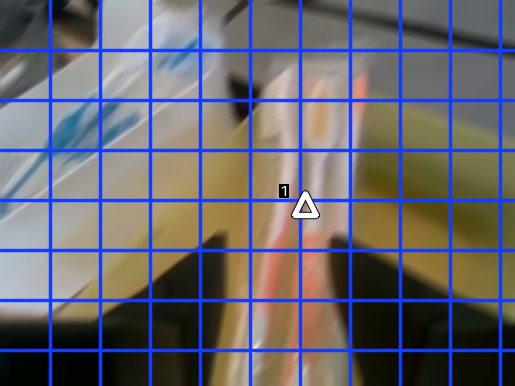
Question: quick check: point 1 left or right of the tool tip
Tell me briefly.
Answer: Right, judging by the image.

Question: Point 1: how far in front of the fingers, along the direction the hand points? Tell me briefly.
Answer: Around 3.9 centimetres forward.

